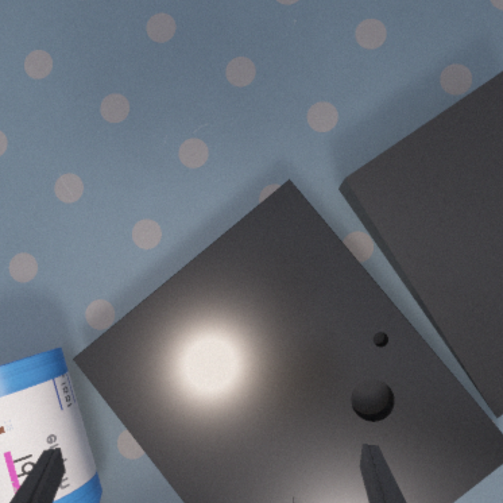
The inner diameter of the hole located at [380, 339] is 0.008 m.
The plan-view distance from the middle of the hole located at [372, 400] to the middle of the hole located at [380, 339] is 0.033 m.
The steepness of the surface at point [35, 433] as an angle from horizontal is 36°.
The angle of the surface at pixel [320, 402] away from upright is 90°.
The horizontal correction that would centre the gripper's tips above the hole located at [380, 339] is 0.074 m.
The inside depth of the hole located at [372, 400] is 0.014 m.
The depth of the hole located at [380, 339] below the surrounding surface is 0.012 m.
